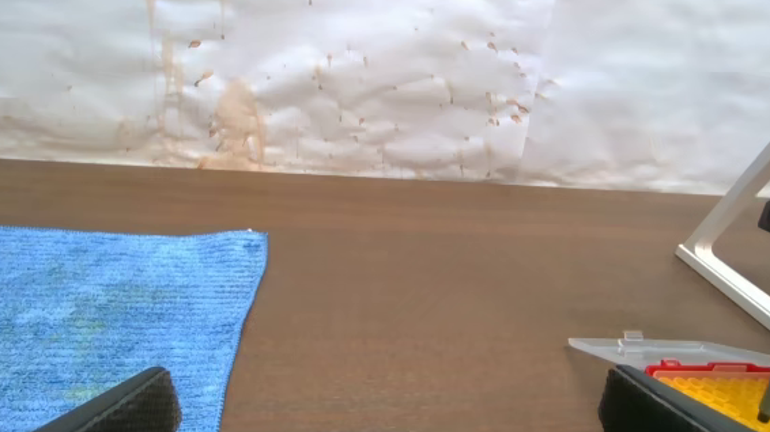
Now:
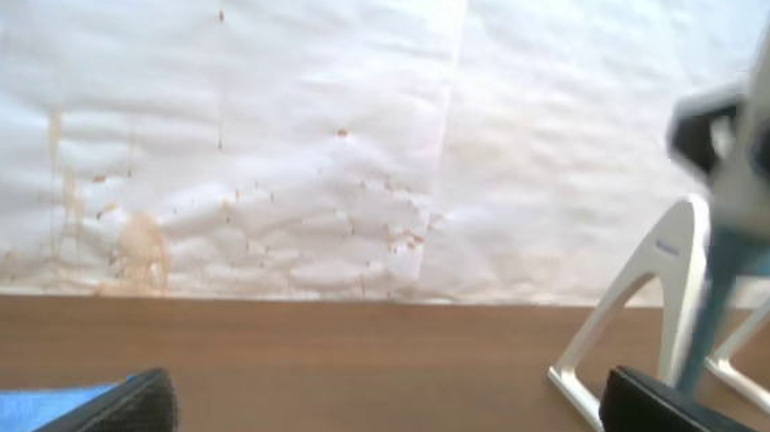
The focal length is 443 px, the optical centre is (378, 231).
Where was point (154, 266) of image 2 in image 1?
[251, 139]
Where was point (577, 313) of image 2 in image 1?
[705, 200]
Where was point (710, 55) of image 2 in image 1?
out of view
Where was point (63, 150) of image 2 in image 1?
[159, 12]
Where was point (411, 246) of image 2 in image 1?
[516, 118]
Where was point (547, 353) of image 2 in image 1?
[675, 234]
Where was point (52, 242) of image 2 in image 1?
[157, 112]
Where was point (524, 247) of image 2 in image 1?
[648, 122]
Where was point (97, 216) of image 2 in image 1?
[195, 84]
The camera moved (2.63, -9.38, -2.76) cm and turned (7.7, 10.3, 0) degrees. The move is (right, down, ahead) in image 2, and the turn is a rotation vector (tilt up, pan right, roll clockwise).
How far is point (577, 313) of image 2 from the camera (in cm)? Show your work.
In image 1: (705, 200)
Lens distortion: small
Corrected for the turn = (705, 200) rotated by (-7.7, -10.3, 0) degrees = (595, 260)
Shift in y = 260 - 313 = -53 px
Pixels from centre = 260 - 231 = 29 px
Depth = (focal length · move down - pixels from centre · move ahead) / shift = (443 · (-9.38) - 29 · (-2.76)) / (-53) = (-4155.34 - (-80.04)) / (-53) = -4075.3 / (-53) = 76.9 cm
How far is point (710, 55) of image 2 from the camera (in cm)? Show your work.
In image 1: out of view, so can't triangulate
Depth by eye ≈ 70.3 cm
